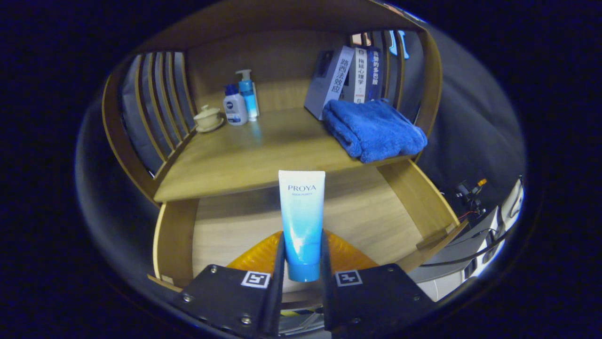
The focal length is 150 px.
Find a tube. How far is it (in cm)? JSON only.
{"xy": [302, 182], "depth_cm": 11.9}
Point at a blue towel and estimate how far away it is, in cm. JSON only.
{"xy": [377, 134], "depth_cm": 21.4}
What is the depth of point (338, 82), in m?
0.298
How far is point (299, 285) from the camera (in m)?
0.201
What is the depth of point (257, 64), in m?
0.331
